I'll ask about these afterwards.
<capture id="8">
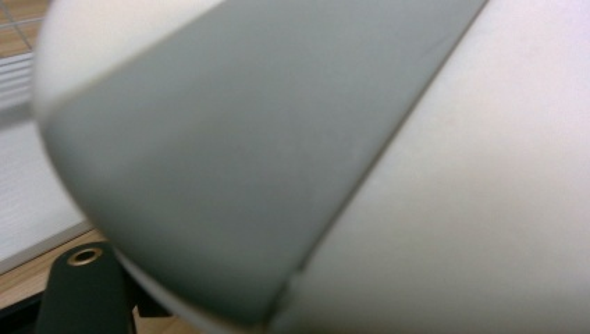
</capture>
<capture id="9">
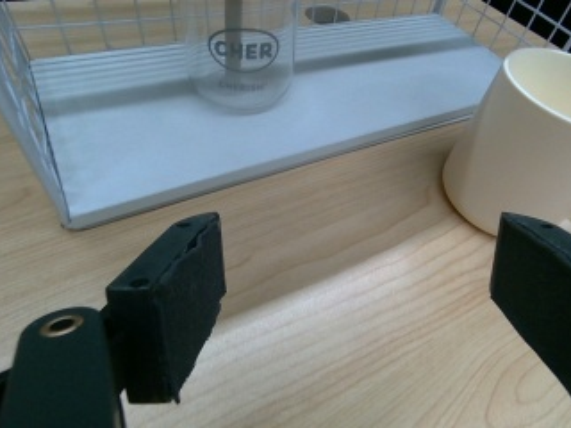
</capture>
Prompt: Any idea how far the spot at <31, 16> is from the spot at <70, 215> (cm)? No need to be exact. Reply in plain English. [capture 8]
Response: Around 22 centimetres, point to point.

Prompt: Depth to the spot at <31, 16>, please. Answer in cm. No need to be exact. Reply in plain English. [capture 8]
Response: 26 centimetres.

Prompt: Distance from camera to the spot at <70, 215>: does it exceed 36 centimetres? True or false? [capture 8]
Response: false

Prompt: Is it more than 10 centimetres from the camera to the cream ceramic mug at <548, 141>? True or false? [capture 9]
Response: true

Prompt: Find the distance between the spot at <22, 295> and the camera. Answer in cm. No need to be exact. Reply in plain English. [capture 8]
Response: Maybe 15 centimetres.

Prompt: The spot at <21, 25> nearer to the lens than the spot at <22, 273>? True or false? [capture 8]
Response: false

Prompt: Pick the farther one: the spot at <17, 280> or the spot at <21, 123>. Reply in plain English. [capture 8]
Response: The more distant is the spot at <21, 123>.

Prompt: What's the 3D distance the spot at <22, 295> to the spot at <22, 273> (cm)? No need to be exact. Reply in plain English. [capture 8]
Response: 1 centimetre or so.

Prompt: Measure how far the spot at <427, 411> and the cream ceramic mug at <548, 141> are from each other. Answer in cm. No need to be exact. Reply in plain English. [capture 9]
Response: Best guess: 14 centimetres.

